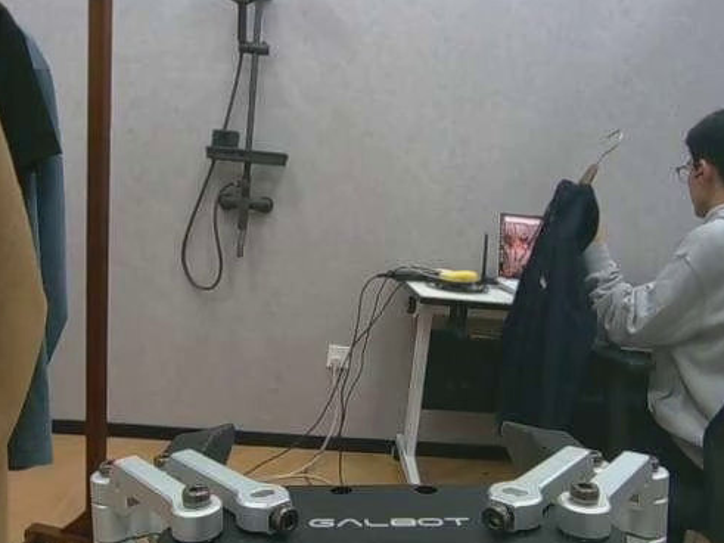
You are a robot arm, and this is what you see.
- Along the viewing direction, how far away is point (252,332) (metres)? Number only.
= 2.20
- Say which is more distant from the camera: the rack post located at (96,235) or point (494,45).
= point (494,45)
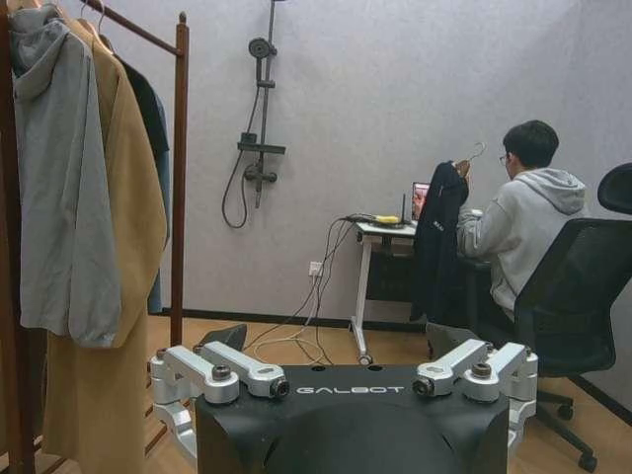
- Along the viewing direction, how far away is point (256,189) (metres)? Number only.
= 2.40
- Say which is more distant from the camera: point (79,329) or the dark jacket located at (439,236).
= dark jacket located at (439,236)
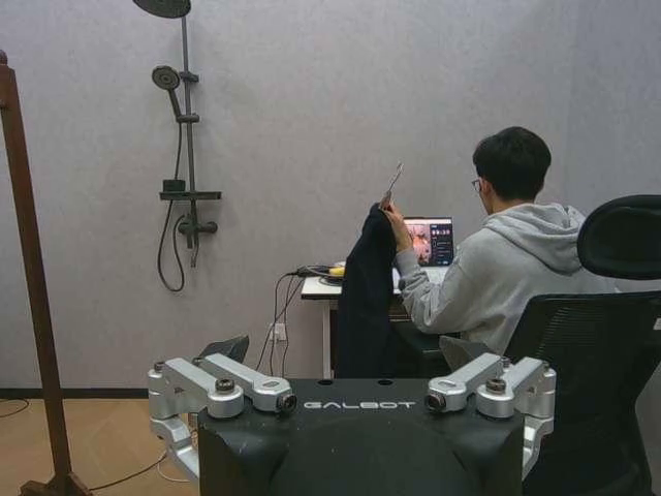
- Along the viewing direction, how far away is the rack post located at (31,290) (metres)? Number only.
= 1.28
